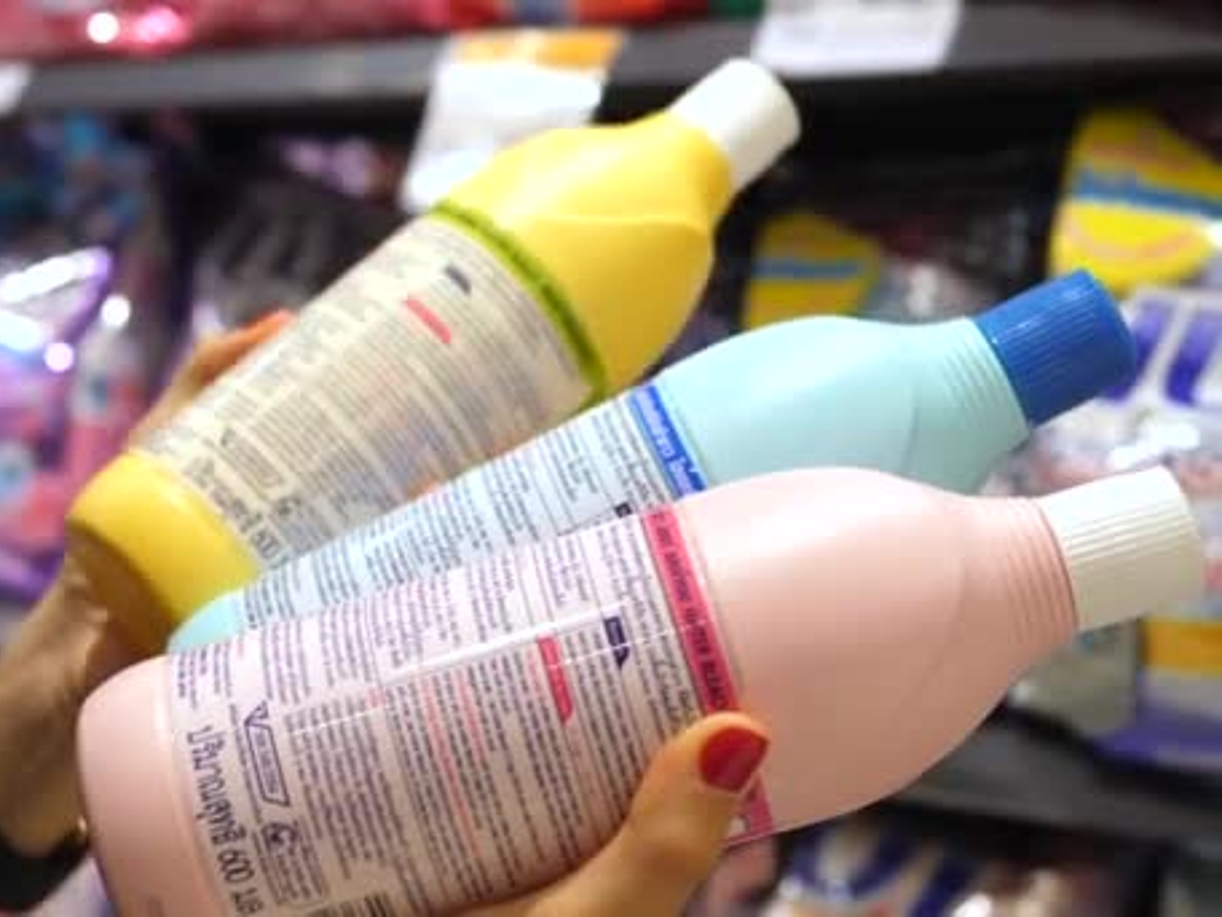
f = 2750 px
Do you know how wide the blue bottle cap at (1059, 344) is (centimeters)? Reply in plain English.
In reality, the blue bottle cap at (1059, 344) is 2.9 cm wide.
Whats the length of the yellow plastic bottle at (435, 352)
Measure in centimeters. Reply in plain English.
Judging from the image, the yellow plastic bottle at (435, 352) is about 21.4 cm long.
What's your best estimate of how long the cleaning product bottle at (740, 435) is (centimeters)? Reply in plain English.
Measured along its longest side, the cleaning product bottle at (740, 435) is about 23.4 cm.
The yellow plastic bottle at (435, 352) — how wide is it in reality (centimeters)? Reply in plain English.
A gripper closing on the yellow plastic bottle at (435, 352) needs an opening of about 7.3 cm.
The shelf price tag at (502, 100) — how long is it (centimeters)? Reply in plain English.
At full length, the shelf price tag at (502, 100) measures close to 10.0 cm.
Between the shelf price tag at (502, 100) and the blue bottle cap at (1059, 344), which is at greater depth? Reply in plain English.
Between the shelf price tag at (502, 100) and the blue bottle cap at (1059, 344), the more distant from the lens is the shelf price tag.
